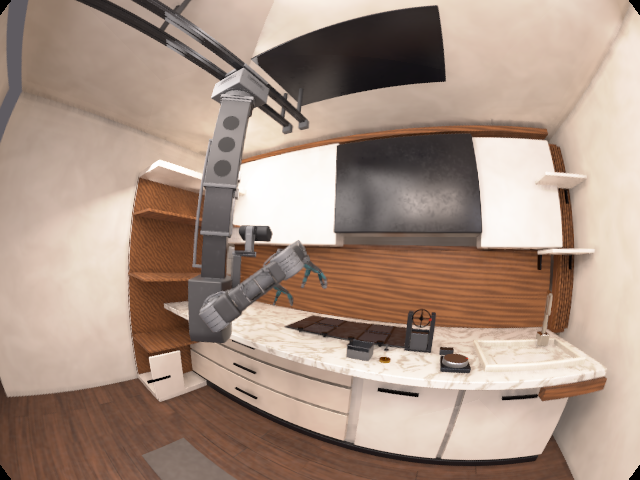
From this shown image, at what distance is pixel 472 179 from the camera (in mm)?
1540

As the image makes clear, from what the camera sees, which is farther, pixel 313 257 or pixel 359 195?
pixel 313 257

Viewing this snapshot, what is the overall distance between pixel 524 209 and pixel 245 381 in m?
2.764

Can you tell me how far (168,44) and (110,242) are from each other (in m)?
1.894

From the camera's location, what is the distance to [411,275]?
197.2 cm

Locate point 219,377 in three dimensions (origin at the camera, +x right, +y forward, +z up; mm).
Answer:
(-997, 1915, -1363)

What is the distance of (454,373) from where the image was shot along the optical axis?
3.089 ft

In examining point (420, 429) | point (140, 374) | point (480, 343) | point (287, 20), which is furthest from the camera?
point (140, 374)

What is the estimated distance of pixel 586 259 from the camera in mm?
979

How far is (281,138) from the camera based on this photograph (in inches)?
90.70

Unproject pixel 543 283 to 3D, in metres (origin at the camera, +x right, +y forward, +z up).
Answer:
(1.962, 1.381, -0.382)

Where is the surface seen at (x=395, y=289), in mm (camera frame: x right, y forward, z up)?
(683, 2025, -447)

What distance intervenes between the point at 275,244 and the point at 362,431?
1987 mm

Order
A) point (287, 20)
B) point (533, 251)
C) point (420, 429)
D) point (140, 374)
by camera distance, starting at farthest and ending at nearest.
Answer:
point (140, 374) → point (533, 251) → point (420, 429) → point (287, 20)

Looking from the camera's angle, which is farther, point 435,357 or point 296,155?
point 296,155

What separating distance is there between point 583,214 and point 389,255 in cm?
185.5

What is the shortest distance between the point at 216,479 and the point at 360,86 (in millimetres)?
2830

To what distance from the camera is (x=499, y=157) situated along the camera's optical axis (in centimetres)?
148.5

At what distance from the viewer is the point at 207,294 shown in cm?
83.2

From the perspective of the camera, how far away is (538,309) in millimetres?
1377

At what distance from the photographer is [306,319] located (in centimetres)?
203.1

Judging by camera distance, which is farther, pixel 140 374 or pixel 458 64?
pixel 140 374

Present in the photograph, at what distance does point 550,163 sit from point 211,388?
3911 mm
